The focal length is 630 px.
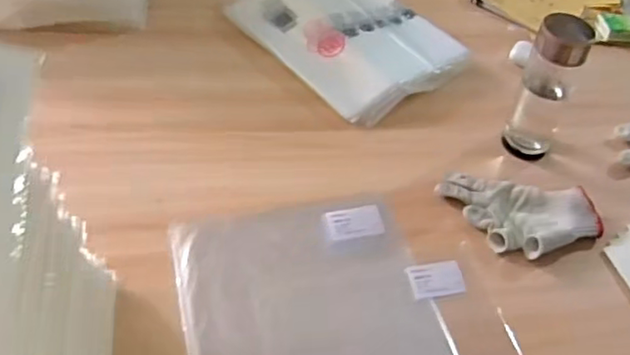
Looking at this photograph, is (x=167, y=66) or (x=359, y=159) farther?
(x=167, y=66)

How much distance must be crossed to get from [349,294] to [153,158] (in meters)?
0.300

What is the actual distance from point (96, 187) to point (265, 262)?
0.707 ft

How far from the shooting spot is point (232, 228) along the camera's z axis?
2.299 ft

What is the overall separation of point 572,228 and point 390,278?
21.9 centimetres

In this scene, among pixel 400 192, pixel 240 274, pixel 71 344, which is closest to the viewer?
pixel 71 344

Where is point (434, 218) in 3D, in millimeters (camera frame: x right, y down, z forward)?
(139, 48, 715)

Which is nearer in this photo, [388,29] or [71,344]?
[71,344]

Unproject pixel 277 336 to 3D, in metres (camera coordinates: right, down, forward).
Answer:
(-0.032, 0.149, 0.614)

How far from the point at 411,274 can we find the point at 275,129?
270mm

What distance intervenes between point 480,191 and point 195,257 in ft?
1.068

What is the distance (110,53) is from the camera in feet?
2.864

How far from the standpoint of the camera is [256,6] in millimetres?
941

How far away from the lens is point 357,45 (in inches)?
34.59

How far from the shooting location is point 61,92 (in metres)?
0.813

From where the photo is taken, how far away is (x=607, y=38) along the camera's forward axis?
955mm

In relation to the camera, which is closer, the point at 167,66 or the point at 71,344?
the point at 71,344

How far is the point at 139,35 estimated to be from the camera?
90.7cm

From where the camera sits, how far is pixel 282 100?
0.843 meters

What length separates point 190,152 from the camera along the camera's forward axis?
0.796 metres

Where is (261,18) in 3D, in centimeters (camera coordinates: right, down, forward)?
(-7.2, -22.9, 92.5)

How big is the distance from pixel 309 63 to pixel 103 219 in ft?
1.077

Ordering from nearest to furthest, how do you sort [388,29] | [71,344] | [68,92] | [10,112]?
[10,112] < [71,344] < [68,92] < [388,29]
